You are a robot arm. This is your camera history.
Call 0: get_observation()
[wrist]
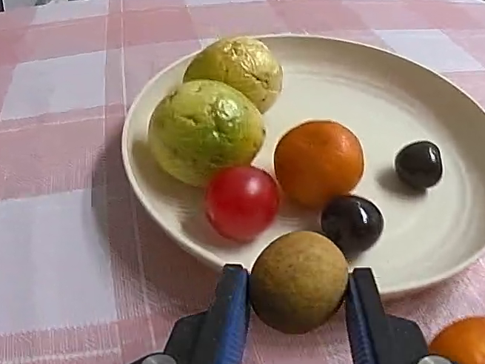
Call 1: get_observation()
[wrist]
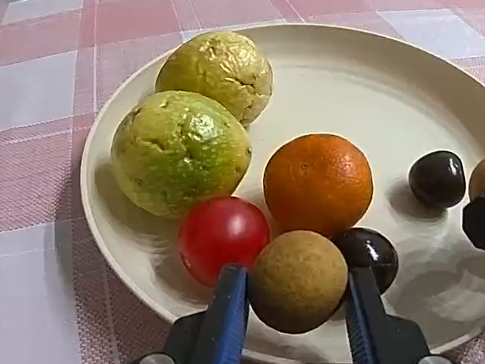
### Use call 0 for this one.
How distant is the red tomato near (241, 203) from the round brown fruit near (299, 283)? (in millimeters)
approx. 70 mm

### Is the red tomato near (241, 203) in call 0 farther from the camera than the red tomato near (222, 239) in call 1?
yes

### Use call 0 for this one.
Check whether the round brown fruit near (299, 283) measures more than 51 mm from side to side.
no

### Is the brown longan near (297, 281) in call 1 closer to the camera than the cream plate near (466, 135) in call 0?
yes

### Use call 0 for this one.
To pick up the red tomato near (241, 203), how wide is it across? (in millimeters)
approx. 30 mm

